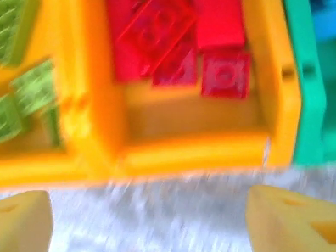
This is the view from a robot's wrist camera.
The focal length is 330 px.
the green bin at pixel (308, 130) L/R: Right.
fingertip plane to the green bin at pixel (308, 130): 8.0 centimetres.
